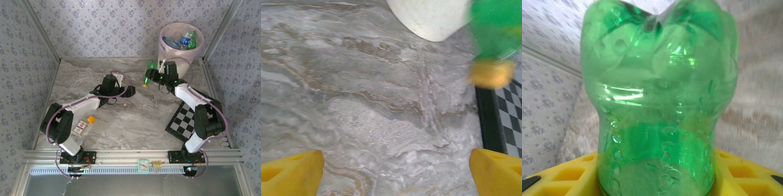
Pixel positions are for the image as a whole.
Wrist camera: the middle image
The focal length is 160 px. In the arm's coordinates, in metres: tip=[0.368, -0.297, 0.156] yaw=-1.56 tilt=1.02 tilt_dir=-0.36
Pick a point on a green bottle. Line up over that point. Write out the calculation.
Green bottle: at (497, 24)
Where the gripper would land: (340, 169)
Gap right in the picture ≈ 0.056 m
Gap up in the picture ≈ 0.091 m
Picture right, in the arm's axes = (cos(yaw), sin(yaw)) = (cos(-1.56), sin(-1.56)) = (0.011, -1.000)
Picture up, in the arm's axes = (-sin(yaw), cos(yaw)) = (1.000, 0.011)
Move = gap right * picture right + gap up * picture up = 0.056 * (0.011, -1.000) + 0.091 * (1.000, 0.011) = (0.092, -0.055) m
Target = tip + move = (0.368, -0.297) + (0.092, -0.055) = (0.460, -0.352) m
Length of the move = sqrt(0.092^2 + (-0.055)^2) = 0.107 m
Already lined up (within 0.02 m)? 0.107 >= 0.02, so no
